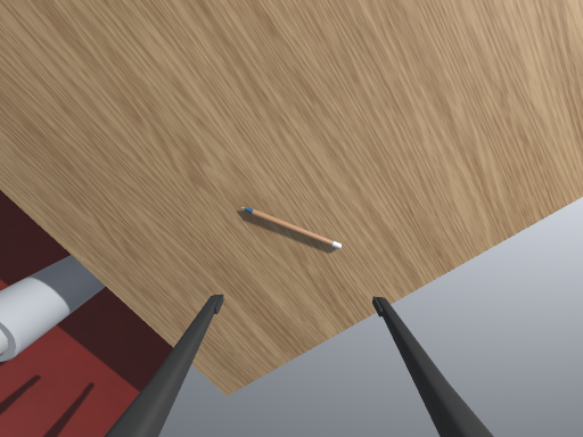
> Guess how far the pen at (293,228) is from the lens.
292 millimeters
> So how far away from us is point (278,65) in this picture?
247 millimeters
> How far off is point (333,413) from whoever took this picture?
1646 millimeters
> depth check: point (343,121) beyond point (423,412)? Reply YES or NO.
NO
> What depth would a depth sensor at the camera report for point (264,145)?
270 millimeters
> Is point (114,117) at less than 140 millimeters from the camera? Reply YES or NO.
NO
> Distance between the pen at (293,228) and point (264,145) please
103 millimeters
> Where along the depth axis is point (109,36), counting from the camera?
239 millimeters
